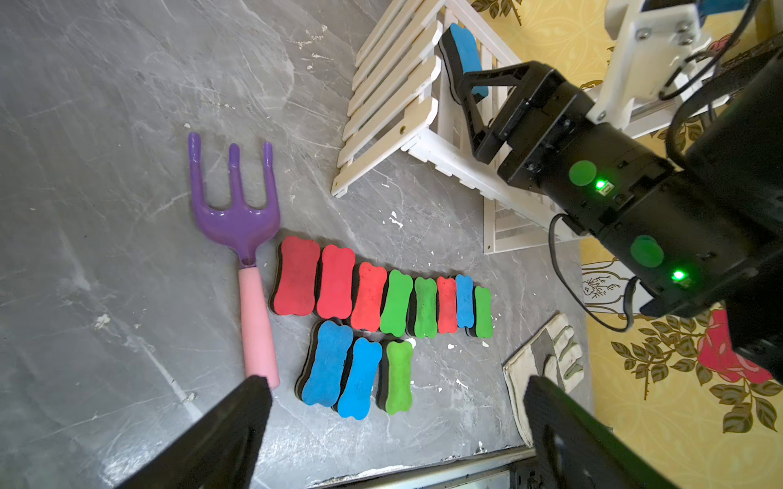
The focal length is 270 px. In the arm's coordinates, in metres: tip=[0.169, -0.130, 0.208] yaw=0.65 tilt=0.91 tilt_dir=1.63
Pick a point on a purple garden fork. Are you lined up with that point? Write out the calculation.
Purple garden fork: at (240, 226)
Spot straight below the gripper: (269, 342)
Error right in the image ≈ -0.033 m
Error up in the image ≈ 0.097 m
Image right, in the arm's axes = (cos(yaw), sin(yaw)) = (cos(0.65), sin(0.65)) = (0.796, 0.605)
Image up, in the arm's axes = (-sin(yaw), cos(yaw)) = (-0.605, 0.796)
Move = error right * image right + error up * image up = -0.033 * (0.796, 0.605) + 0.097 * (-0.605, 0.796) = (-0.085, 0.057) m
Goal = tip + move = (0.169, -0.130) + (-0.085, 0.057) = (0.084, -0.073) m
Distance to move = sqrt((-0.085)^2 + 0.057^2) = 0.102 m
Lined up (within 0.02 m)? 0.102 >= 0.02, so no
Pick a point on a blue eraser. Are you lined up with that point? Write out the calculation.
Blue eraser: at (355, 401)
Spot straight below the gripper: (269, 342)
Error right in the image ≈ 0.090 m
Error up in the image ≈ -0.061 m
Image right, in the arm's axes = (cos(yaw), sin(yaw)) = (cos(0.65), sin(0.65)) = (0.796, 0.605)
Image up, in the arm's axes = (-sin(yaw), cos(yaw)) = (-0.605, 0.796)
Move = error right * image right + error up * image up = 0.090 * (0.796, 0.605) + (-0.061) * (-0.605, 0.796) = (0.109, 0.006) m
Goal = tip + move = (0.169, -0.130) + (0.109, 0.006) = (0.278, -0.124) m
Distance to move = sqrt(0.109^2 + 0.006^2) = 0.109 m
Lined up (within 0.02 m)? 0.109 >= 0.02, so no
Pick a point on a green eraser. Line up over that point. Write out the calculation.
Green eraser: at (401, 282)
Spot straight below the gripper: (269, 342)
Error right in the image ≈ 0.149 m
Error up in the image ≈ 0.057 m
Image right, in the arm's axes = (cos(yaw), sin(yaw)) = (cos(0.65), sin(0.65)) = (0.796, 0.605)
Image up, in the arm's axes = (-sin(yaw), cos(yaw)) = (-0.605, 0.796)
Move = error right * image right + error up * image up = 0.149 * (0.796, 0.605) + 0.057 * (-0.605, 0.796) = (0.084, 0.136) m
Goal = tip + move = (0.169, -0.130) + (0.084, 0.136) = (0.253, 0.006) m
Distance to move = sqrt(0.084^2 + 0.136^2) = 0.160 m
Lined up already (within 0.02 m)? 0.160 >= 0.02, so no
